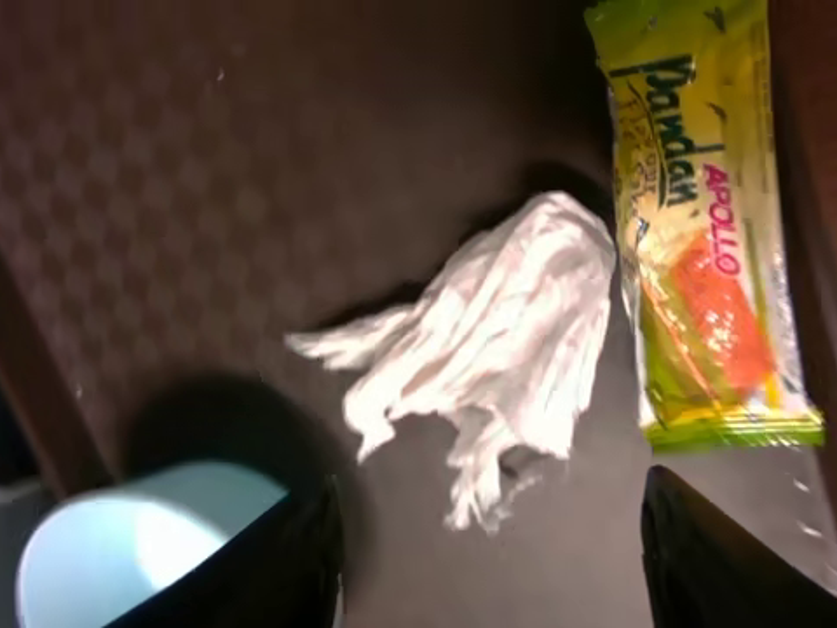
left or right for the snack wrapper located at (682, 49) From the hand's current position, the snack wrapper located at (682, 49) is to the right.
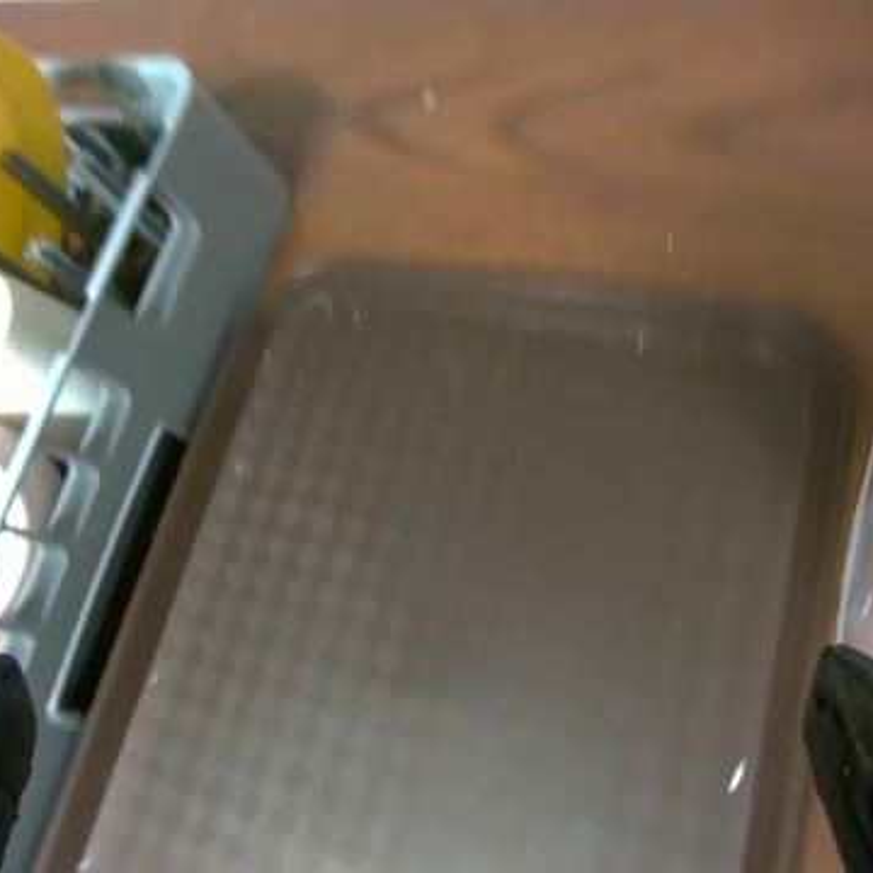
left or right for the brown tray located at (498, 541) From the hand's current position, the brown tray located at (498, 541) is to the right.
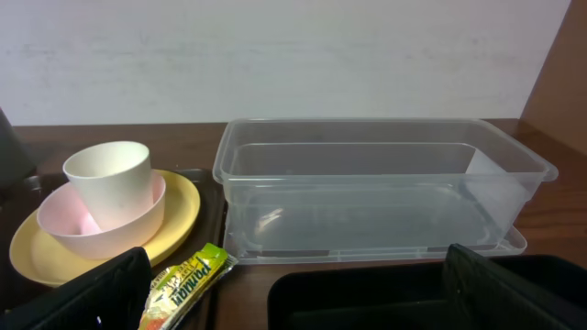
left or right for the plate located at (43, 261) From the hand's current position, the plate located at (43, 261) is to the left.
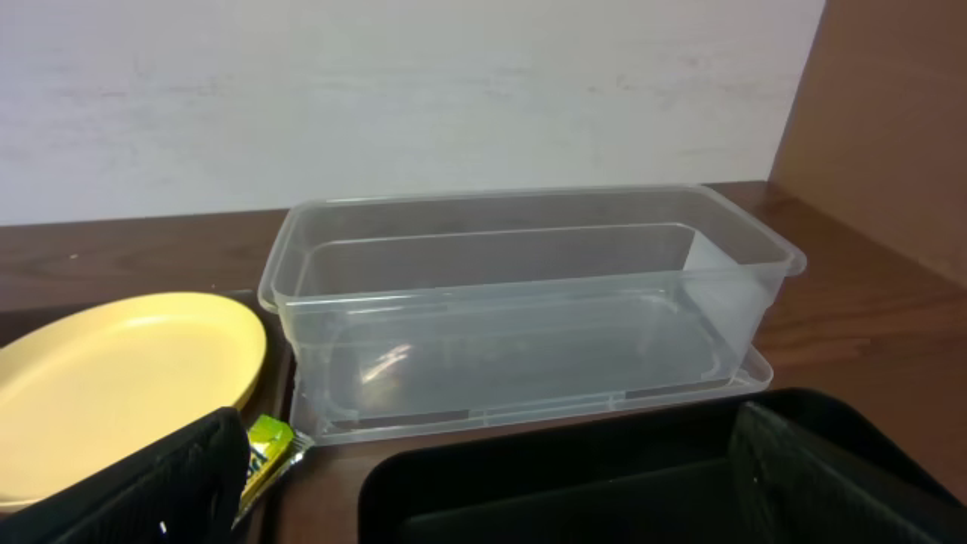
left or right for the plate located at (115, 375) From the hand's current position, the plate located at (115, 375) is to the left.
